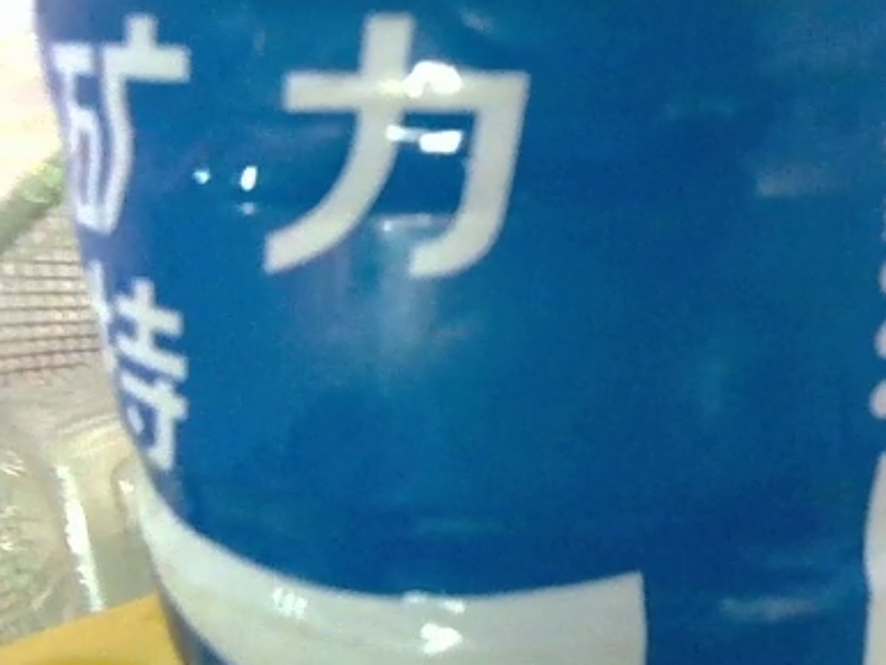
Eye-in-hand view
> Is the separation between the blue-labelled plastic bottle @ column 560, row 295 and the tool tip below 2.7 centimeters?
No
